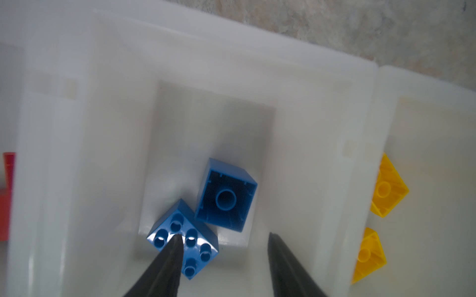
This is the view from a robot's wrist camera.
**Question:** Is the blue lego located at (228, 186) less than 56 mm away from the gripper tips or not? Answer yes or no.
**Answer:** Yes.

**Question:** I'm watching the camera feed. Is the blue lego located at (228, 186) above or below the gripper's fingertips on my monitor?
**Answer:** Above.

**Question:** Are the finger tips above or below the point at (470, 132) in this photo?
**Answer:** Below.

